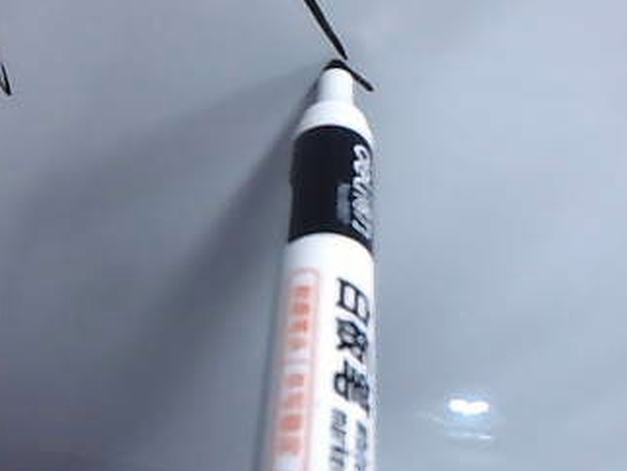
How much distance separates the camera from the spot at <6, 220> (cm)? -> 25.4cm.
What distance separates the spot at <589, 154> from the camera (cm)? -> 17.7cm.
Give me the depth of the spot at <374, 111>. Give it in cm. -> 18.7cm.
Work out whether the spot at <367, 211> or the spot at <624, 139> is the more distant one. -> The spot at <624, 139>.
